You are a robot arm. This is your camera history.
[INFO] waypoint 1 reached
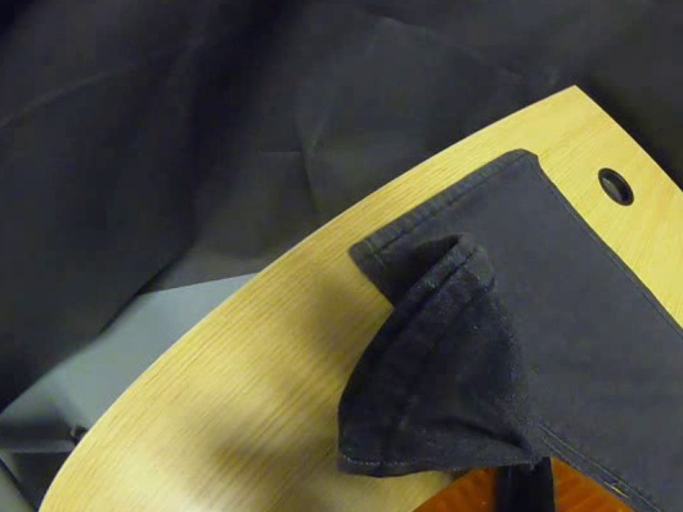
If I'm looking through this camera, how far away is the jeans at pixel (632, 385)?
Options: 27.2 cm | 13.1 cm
27.2 cm
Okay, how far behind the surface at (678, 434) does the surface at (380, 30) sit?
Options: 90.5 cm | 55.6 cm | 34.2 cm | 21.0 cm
34.2 cm
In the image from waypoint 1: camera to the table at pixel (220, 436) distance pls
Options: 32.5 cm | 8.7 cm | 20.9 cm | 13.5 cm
20.9 cm
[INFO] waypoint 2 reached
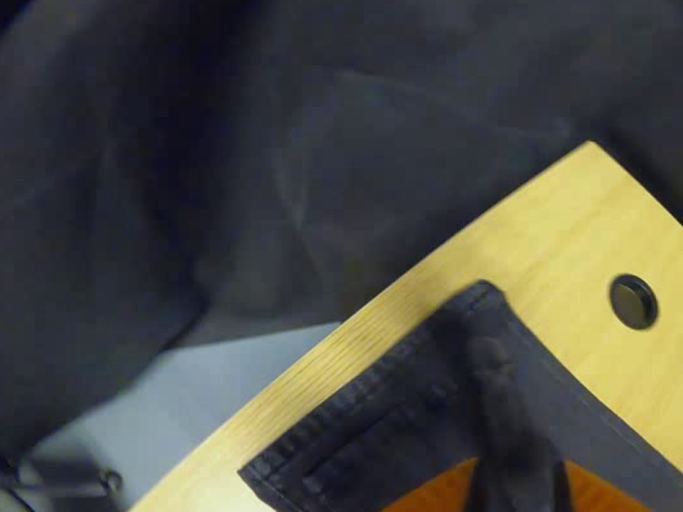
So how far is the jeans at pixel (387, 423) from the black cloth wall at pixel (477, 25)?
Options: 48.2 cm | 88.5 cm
48.2 cm
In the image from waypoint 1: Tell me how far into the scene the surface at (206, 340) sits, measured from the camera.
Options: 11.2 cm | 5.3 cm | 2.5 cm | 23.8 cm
23.8 cm
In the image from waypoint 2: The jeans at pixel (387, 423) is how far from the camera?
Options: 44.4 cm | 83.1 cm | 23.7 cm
23.7 cm
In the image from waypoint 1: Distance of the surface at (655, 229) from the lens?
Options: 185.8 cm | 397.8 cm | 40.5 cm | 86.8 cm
40.5 cm
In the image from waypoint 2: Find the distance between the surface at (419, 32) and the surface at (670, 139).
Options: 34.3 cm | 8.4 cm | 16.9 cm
34.3 cm
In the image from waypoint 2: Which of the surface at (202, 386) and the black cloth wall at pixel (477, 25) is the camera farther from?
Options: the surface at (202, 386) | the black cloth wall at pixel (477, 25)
the surface at (202, 386)
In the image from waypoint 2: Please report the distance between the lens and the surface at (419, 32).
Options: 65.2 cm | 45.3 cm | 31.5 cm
45.3 cm
